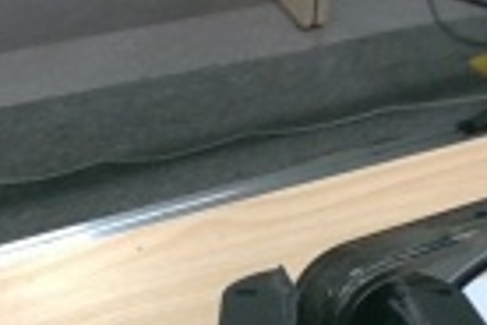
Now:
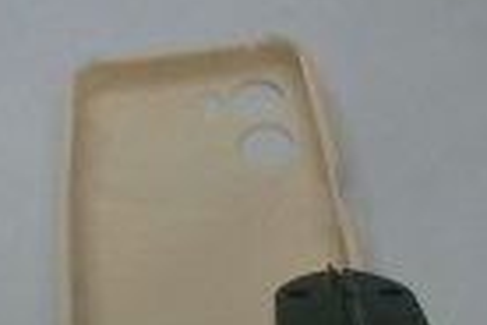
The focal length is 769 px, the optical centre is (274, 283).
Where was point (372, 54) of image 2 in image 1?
out of view
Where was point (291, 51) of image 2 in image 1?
out of view
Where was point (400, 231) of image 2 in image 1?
out of view
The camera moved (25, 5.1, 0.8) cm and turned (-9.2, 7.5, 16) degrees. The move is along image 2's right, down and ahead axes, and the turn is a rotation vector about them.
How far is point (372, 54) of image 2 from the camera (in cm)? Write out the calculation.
Match in image 1: out of view, so can't triangulate
Depth by eye ≈ 27.0 cm
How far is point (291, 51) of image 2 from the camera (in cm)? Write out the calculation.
Match in image 1: out of view, so can't triangulate
Depth by eye ≈ 26.2 cm
